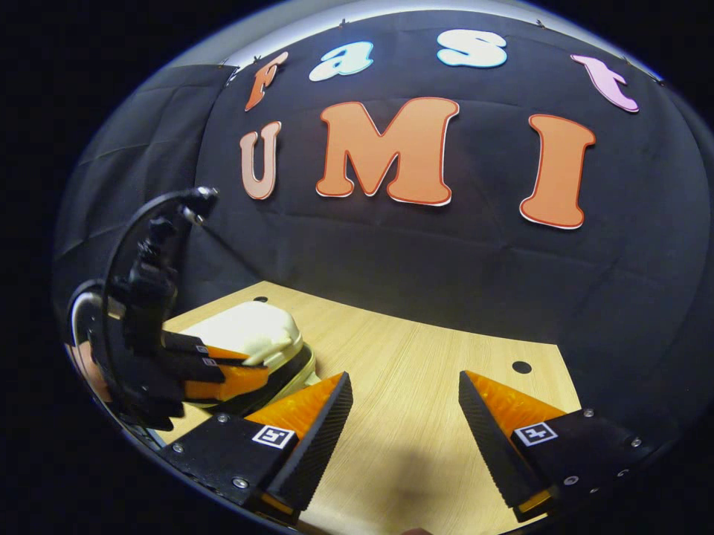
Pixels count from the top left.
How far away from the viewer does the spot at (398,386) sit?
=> 422 mm, roughly.
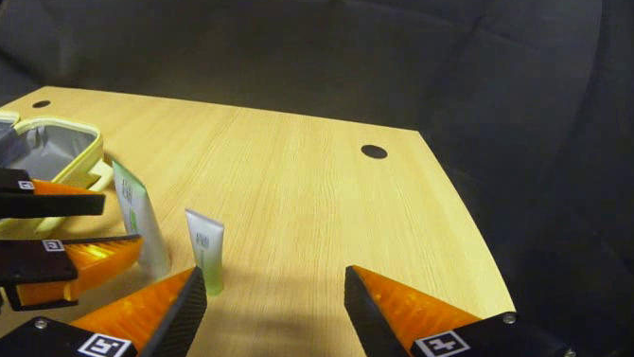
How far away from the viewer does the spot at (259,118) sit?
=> 640 mm, roughly.
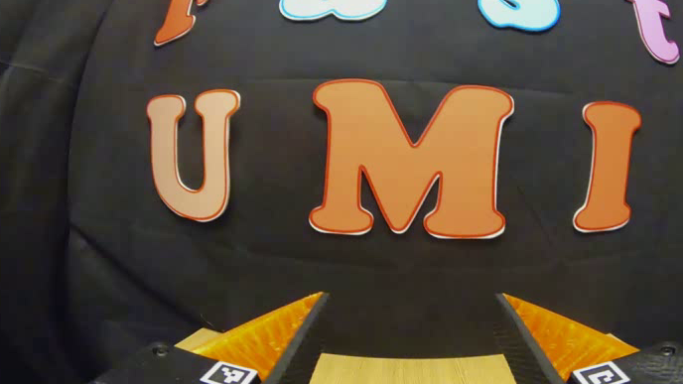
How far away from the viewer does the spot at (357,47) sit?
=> 510 mm, roughly.
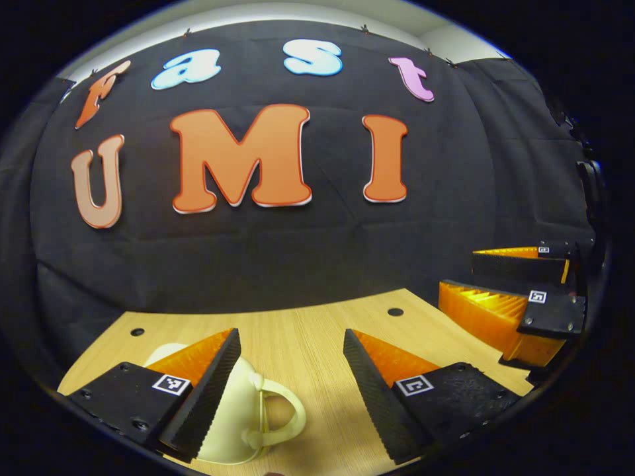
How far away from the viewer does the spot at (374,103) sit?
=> 506 mm, roughly.
